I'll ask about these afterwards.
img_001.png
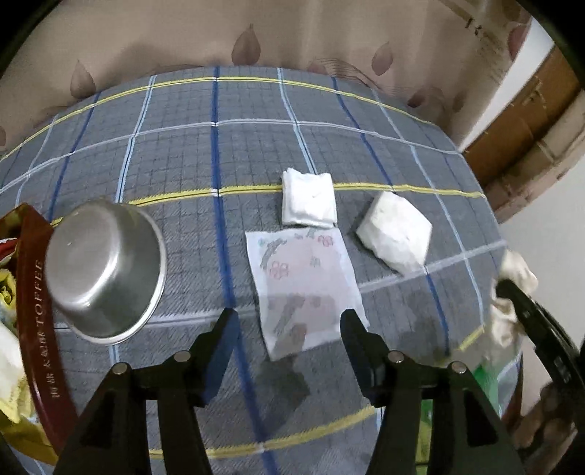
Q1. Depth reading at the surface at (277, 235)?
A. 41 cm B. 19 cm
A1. B.

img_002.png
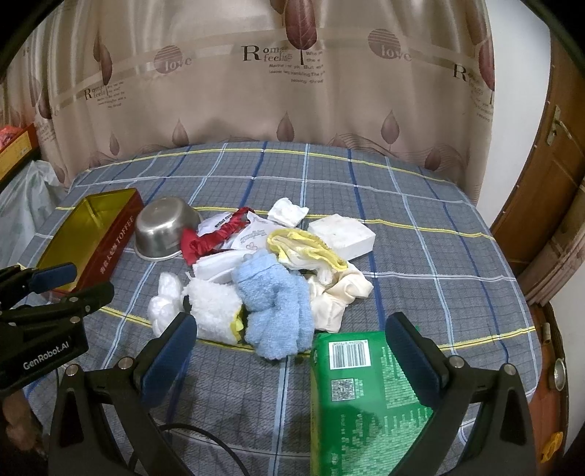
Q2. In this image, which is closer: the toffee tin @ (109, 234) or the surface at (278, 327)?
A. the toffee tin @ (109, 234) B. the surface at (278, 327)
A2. B.

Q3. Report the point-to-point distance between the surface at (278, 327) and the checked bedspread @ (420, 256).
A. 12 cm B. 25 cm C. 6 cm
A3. B.

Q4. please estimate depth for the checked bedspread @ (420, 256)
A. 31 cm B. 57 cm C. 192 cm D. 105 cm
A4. A.

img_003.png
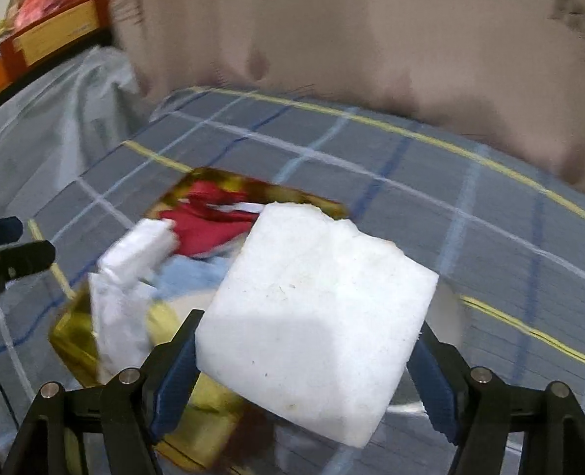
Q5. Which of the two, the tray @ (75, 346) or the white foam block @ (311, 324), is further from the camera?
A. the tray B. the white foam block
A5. A.

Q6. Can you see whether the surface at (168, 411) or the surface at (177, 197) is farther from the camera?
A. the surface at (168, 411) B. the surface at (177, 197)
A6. B.

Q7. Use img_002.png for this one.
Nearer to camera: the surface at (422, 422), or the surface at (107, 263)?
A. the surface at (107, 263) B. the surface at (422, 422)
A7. B.

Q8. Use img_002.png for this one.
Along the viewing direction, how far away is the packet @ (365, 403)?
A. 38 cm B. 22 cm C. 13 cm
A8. C.

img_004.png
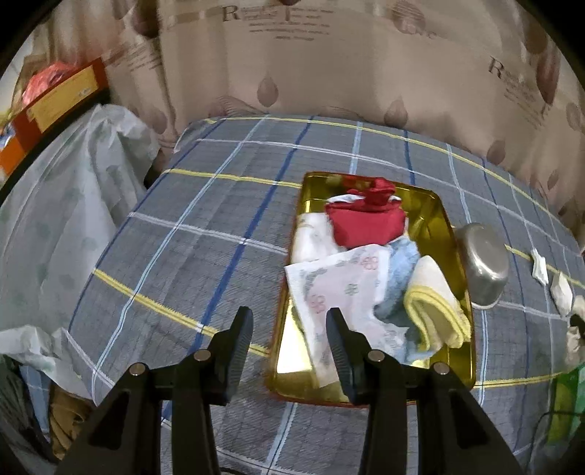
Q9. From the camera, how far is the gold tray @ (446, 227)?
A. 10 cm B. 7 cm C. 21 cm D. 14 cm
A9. C.

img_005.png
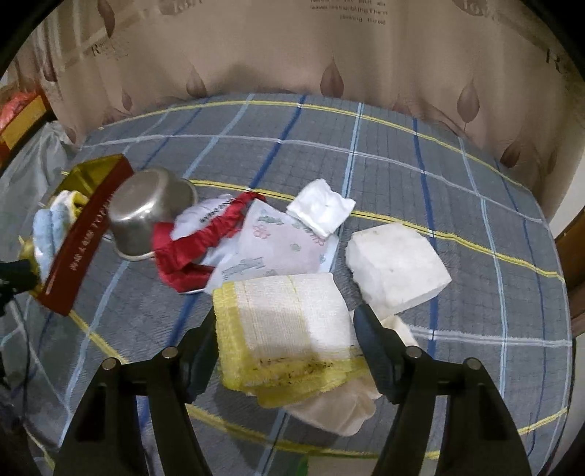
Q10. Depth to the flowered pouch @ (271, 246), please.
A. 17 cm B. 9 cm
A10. A.

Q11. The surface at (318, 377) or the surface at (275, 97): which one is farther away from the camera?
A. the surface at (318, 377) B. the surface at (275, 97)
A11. B.

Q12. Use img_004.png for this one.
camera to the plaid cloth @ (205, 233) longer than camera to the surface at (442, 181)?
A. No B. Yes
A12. A.

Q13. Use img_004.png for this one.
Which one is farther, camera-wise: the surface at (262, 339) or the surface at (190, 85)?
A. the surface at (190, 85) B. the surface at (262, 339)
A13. A.

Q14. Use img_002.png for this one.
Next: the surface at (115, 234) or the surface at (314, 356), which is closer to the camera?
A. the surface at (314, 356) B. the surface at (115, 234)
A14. A.

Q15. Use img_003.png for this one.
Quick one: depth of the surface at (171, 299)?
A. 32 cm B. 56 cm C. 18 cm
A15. C.

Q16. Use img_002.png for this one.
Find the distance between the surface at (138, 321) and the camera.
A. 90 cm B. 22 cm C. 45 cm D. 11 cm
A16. B.

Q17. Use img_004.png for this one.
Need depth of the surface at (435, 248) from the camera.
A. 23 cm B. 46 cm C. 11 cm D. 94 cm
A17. A.

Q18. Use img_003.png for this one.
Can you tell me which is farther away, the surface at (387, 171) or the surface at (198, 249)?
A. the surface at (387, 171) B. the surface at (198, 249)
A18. A.

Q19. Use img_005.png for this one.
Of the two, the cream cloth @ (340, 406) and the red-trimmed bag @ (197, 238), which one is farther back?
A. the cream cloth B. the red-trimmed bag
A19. B.

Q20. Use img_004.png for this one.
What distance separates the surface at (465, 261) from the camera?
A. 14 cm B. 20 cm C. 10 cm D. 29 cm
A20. B.

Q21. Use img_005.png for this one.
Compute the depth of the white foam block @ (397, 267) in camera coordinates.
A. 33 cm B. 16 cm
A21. B.

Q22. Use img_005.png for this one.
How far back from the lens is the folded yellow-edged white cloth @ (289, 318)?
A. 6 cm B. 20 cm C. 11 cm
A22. C.

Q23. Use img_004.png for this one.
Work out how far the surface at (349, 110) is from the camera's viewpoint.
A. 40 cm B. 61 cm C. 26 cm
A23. A.

